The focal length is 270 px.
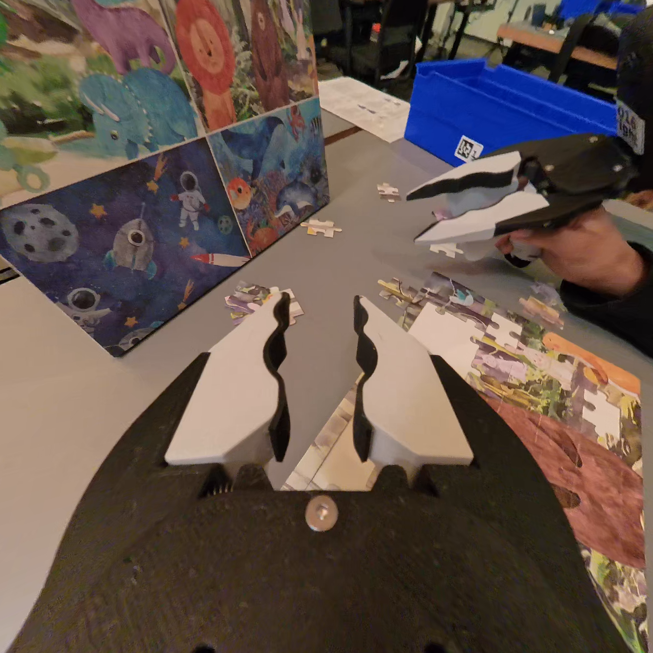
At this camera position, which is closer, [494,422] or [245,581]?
[245,581]

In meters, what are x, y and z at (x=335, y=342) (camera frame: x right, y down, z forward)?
(0.008, 0.015, 0.246)

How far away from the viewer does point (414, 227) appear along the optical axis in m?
0.362

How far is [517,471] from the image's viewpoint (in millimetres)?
61

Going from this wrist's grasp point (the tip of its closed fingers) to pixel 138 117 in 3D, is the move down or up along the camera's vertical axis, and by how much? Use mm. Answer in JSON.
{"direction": "up", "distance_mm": 119}

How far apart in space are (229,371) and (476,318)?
10.60 inches

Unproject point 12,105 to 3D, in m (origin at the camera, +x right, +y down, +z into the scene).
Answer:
(-0.153, -0.108, 0.134)

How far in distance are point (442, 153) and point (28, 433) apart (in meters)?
0.624

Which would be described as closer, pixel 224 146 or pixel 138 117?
pixel 138 117

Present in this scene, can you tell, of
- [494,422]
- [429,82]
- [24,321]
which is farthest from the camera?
[429,82]

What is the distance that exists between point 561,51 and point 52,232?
1718 millimetres

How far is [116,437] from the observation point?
0.183 metres

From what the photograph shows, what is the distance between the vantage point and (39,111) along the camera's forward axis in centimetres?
14.1

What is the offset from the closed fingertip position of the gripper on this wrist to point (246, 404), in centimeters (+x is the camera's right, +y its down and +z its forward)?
(-2.2, 3.6, -7.7)

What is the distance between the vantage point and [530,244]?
10.39 inches

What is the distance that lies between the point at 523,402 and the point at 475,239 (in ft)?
0.476

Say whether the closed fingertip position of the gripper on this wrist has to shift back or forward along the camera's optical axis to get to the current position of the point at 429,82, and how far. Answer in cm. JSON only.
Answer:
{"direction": "forward", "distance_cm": 28.4}

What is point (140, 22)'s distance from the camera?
0.162m

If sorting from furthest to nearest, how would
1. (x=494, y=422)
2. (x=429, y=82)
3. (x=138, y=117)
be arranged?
(x=429, y=82)
(x=138, y=117)
(x=494, y=422)

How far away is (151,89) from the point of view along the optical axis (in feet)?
0.578

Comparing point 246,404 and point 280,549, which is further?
point 246,404

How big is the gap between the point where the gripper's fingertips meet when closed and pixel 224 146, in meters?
0.176

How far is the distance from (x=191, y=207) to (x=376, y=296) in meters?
0.184

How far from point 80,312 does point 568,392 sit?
38.9cm

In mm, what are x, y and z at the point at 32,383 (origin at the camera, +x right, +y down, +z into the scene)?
(-210, 41, 195)

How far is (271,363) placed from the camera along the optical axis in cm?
9.0

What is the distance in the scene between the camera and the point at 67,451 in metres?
0.175
